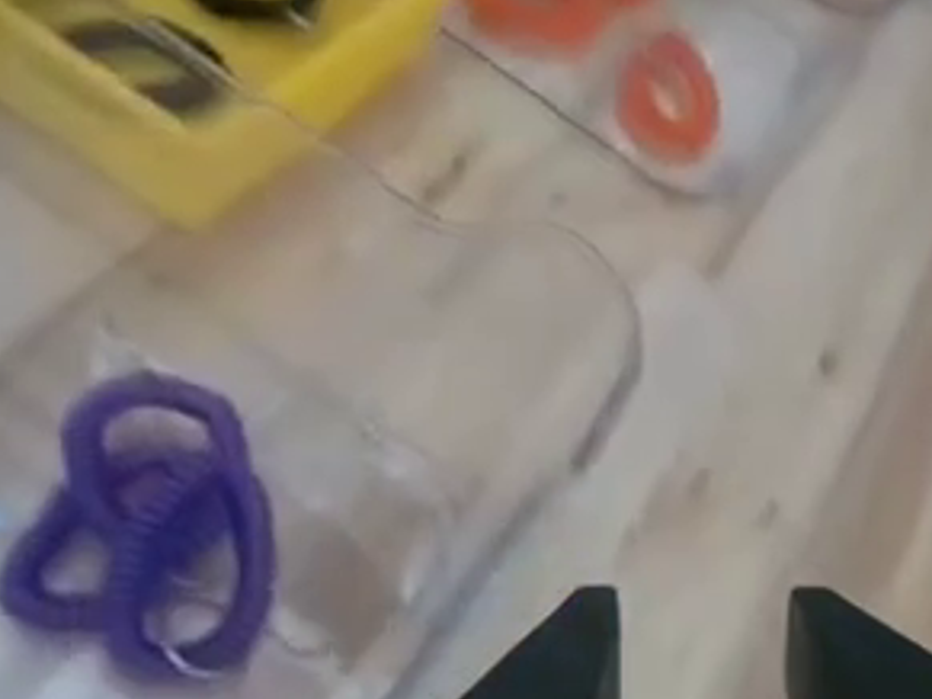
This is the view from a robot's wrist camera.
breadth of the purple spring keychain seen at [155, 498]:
2.3 inches
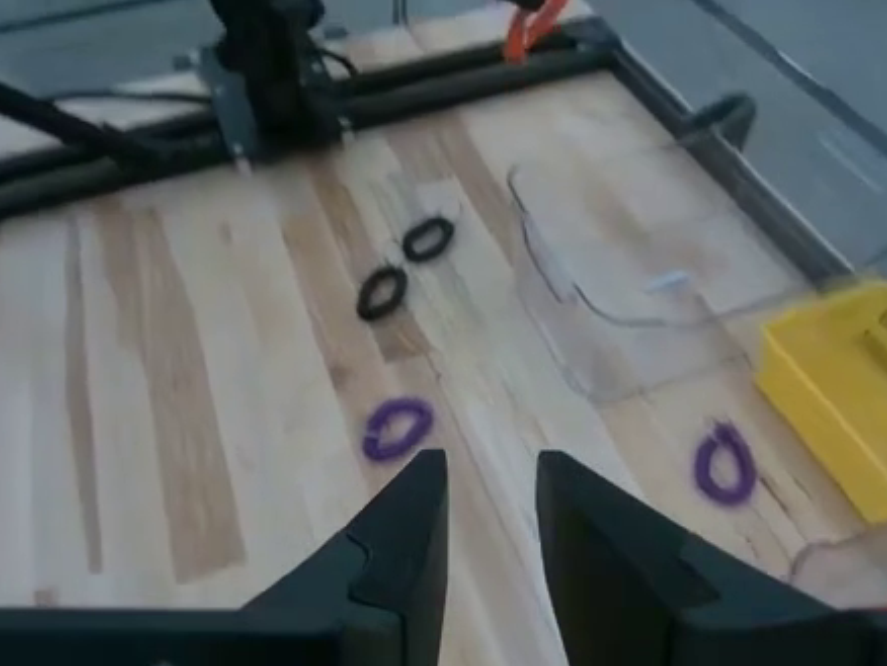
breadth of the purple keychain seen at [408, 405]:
1.8 inches
